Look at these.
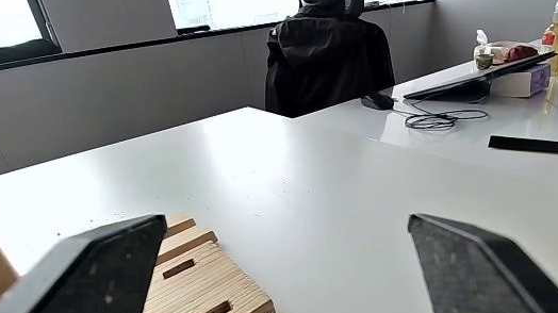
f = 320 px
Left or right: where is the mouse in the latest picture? Right
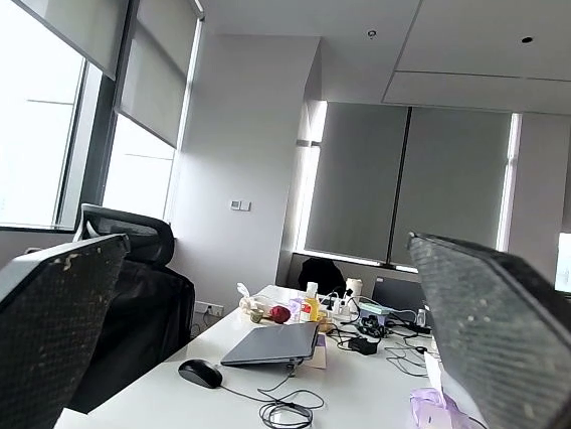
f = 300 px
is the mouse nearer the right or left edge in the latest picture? Left
